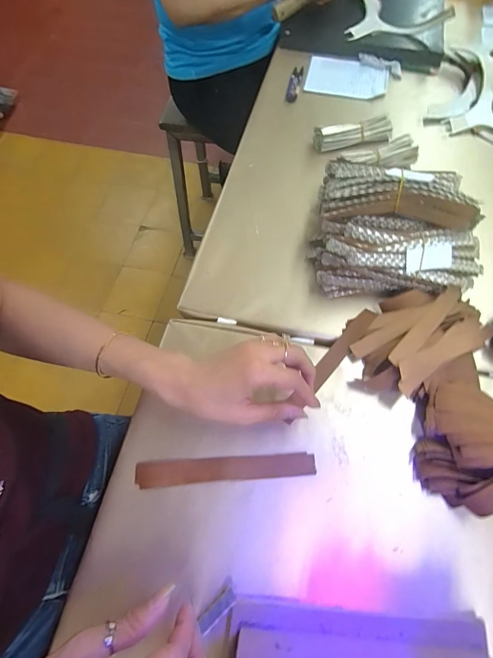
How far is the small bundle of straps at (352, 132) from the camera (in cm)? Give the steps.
Edge pixels: (312, 142), (392, 127)
Actual span ≈ 12.4 cm
Span in the image = √((392 - 312)² + (142 - 127)²) = 81 px
Focal length ≈ 330 px
Depth = focal length · actual span / span in the image = 330 · 12.4 / 81 = 50.5 cm
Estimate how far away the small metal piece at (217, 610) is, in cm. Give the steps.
Edge pixels: (234, 590), (200, 632)
Actual span ≈ 4.5 cm
Span in the image = √((234 - 200)² + (632 - 590)²) = 54 px
Depth = focal length · actual span / span in the image = 330 · 4.5 / 54 = 27.5 cm
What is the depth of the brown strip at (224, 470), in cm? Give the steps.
Edge pixels: (135, 476), (314, 461)
Actual span ≈ 17.7 cm
Span in the image = √((314 - 135)² + (476 - 461)²) = 180 px
Depth = focal length · actual span / span in the image = 330 · 17.7 / 180 = 32.5 cm
